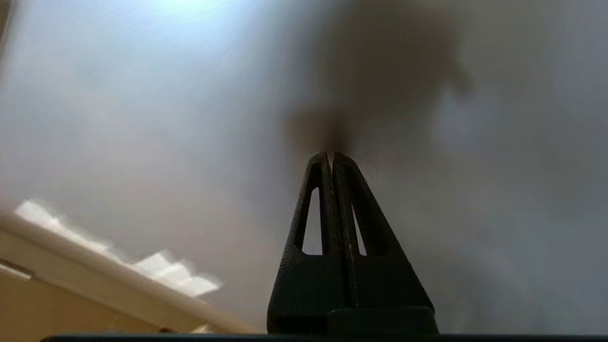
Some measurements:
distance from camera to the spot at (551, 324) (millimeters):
444
